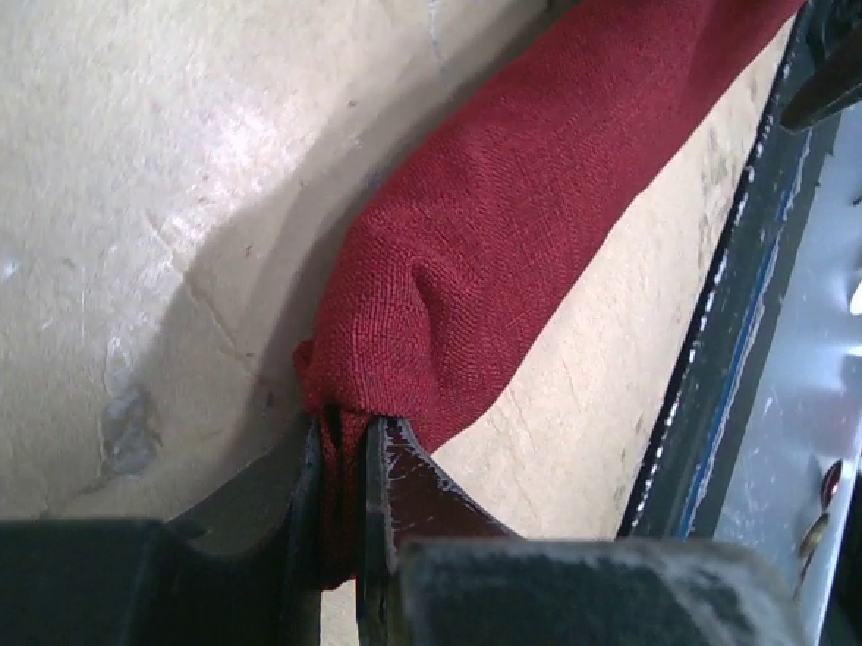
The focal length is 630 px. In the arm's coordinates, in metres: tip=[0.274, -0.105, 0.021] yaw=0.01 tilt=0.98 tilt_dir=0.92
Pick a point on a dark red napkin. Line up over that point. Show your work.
Dark red napkin: pixel (481, 229)
Where the gripper would land: (315, 393)
Gap right in the picture ≈ 0.027 m
Gap up in the picture ≈ 0.042 m
Picture right, in the arm's axes = (cos(yaw), sin(yaw)) = (cos(0.01), sin(0.01)) = (1.000, 0.010)
Picture up, in the arm's axes = (-sin(yaw), cos(yaw)) = (-0.010, 1.000)
Move = gap right × picture right + gap up × picture up = 0.027 × (1.000, 0.010) + 0.042 × (-0.010, 1.000) = (0.027, 0.042) m
Target = tip + move = (0.274, -0.105) + (0.027, 0.042) = (0.301, -0.063) m
Distance to move = √(0.027² + 0.042²) = 0.050 m
Lined up already (within 0.02 m)? 0.050 ≥ 0.02, so no
